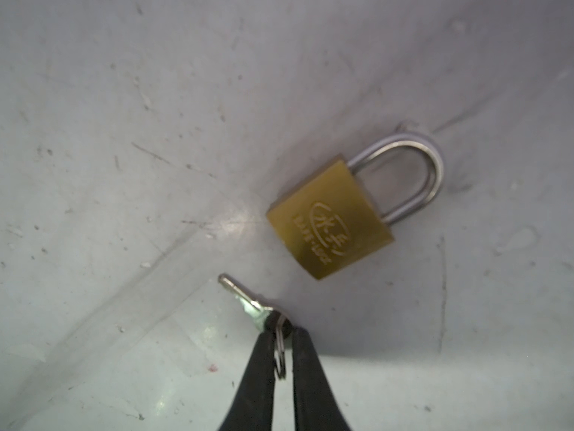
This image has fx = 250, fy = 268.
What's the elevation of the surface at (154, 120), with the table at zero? 0.0 cm
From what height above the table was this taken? 6.7 cm
